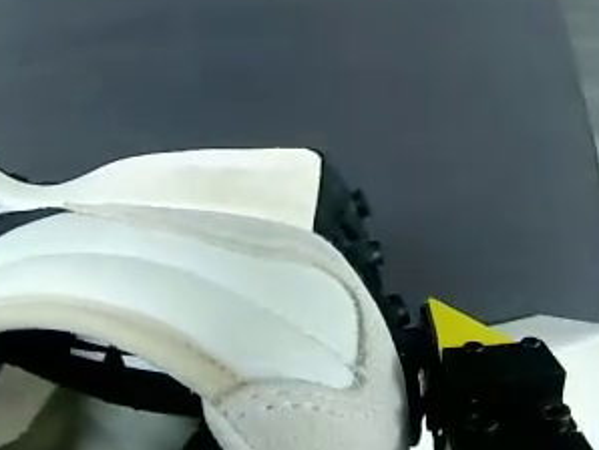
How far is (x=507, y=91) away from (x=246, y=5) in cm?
31.9

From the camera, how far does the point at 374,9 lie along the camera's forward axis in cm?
43.3

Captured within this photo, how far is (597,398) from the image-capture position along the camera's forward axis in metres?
0.250

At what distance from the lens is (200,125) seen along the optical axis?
0.423 metres

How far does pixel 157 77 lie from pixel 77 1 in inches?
7.19

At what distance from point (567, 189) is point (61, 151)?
0.572 m

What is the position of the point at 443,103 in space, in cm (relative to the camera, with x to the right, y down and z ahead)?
(15.2, -12.8, 42.0)

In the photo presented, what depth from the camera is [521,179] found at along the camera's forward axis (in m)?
0.409

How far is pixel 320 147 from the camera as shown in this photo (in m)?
0.418

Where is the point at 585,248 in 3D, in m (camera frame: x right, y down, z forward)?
(0.314, 0.040, 0.399)

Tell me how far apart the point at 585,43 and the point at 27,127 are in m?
0.718

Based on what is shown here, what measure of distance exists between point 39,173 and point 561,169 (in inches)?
23.44

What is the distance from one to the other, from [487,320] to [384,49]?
31.1 cm

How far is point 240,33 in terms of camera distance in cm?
43.3

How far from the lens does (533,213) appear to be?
405 millimetres

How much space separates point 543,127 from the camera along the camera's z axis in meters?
0.414

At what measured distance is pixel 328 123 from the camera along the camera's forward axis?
1.379ft

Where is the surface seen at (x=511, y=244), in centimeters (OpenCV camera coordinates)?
(21.6, 2.6, 40.2)
